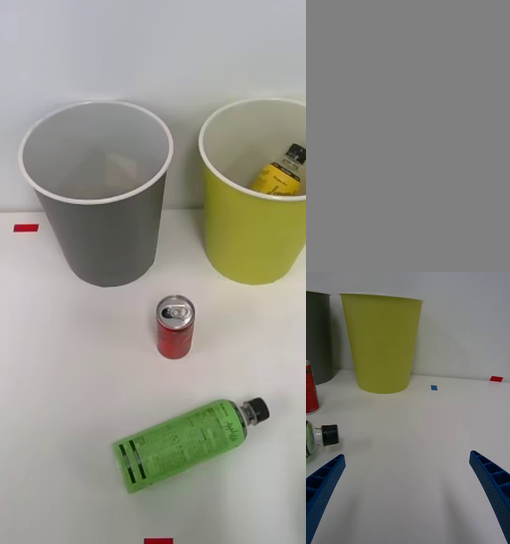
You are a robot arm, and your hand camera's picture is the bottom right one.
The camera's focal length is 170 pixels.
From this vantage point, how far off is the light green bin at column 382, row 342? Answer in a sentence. Measured from the camera, the light green bin at column 382, row 342 is 384 millimeters away.
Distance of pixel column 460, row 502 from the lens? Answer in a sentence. Pixel column 460, row 502 lies at roughly 219 millimeters from the camera.
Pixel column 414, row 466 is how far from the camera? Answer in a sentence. In this image, the depth of pixel column 414, row 466 is roughly 264 millimeters.
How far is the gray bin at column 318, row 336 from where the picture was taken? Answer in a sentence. The camera is separated from the gray bin at column 318, row 336 by 427 millimeters.
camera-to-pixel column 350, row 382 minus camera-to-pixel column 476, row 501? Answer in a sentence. From the camera, pixel column 350, row 382 is more distant than pixel column 476, row 501 by 296 millimeters.
